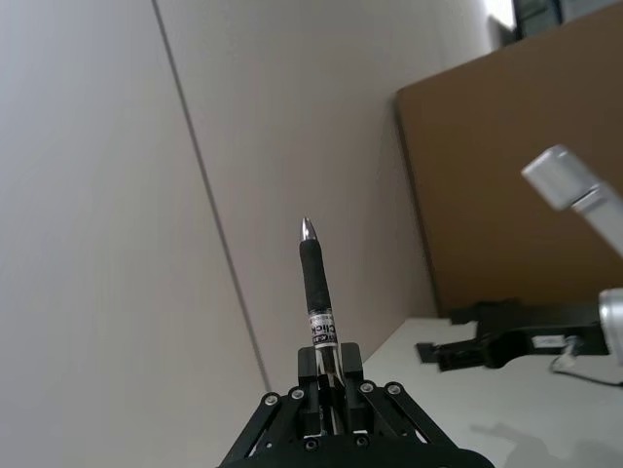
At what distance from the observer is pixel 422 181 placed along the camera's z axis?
91.3 cm

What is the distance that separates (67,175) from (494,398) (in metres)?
0.599

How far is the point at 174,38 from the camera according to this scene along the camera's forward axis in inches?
18.17

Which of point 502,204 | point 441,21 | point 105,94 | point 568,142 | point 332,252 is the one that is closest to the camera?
point 105,94

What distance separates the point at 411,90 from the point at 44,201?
759 millimetres

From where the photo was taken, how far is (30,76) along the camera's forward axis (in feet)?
1.163

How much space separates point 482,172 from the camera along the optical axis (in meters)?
0.838

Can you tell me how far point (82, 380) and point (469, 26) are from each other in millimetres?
1361

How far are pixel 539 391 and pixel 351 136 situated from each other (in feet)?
1.655

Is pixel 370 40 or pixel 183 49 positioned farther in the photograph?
pixel 370 40

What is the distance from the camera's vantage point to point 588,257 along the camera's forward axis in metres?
0.768

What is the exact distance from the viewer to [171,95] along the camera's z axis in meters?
0.455

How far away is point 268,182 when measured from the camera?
558 millimetres

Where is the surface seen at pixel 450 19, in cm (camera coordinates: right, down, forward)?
(39.4, -59.8, 109.4)

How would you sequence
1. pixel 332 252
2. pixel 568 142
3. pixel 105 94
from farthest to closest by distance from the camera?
pixel 568 142 > pixel 332 252 > pixel 105 94

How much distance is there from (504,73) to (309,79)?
16.49 inches

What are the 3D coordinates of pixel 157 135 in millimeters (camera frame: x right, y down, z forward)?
(-180, -107, 440)

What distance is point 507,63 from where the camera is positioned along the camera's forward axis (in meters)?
0.759

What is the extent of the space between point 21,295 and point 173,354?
0.163m

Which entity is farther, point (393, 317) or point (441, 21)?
point (441, 21)

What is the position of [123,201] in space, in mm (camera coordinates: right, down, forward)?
(-203, -29, 408)

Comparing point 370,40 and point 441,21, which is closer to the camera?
point 370,40

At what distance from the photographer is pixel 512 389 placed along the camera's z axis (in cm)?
55.1
